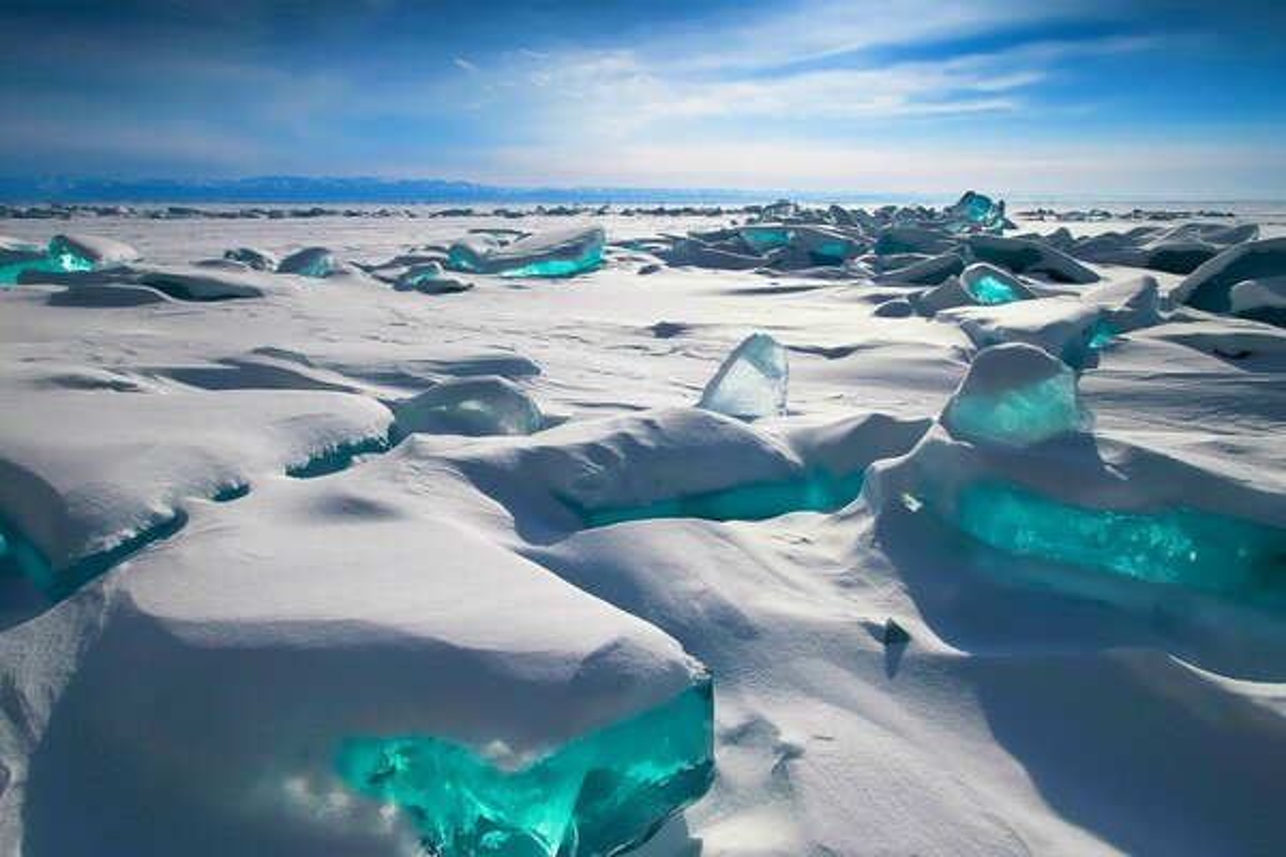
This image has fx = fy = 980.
Check whether the width of the small ice fragment at (1014, 399) is under 0.9 m.
Answer:
Yes.
What's the distance to the glowing green ice at (742, 502) from the camera position? No need to be exact.
Answer:
About 3.4 m.
